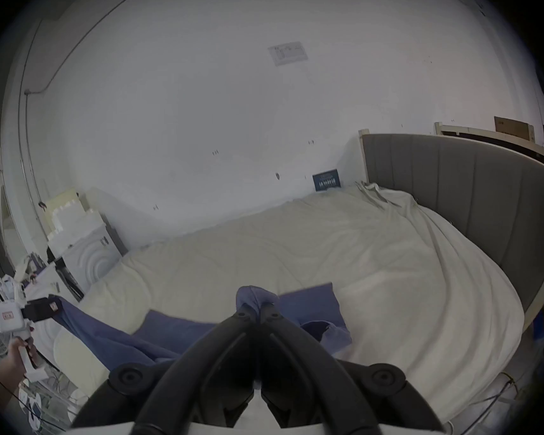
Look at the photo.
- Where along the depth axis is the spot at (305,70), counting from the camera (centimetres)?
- 90.3 cm.
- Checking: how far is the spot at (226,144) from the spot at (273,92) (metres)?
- 0.457 m.
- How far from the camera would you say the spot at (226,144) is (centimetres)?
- 108.6 cm.
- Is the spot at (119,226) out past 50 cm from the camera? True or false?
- True.
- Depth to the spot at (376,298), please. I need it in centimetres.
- 35.6 cm.
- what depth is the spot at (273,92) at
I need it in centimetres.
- 96.5 cm.
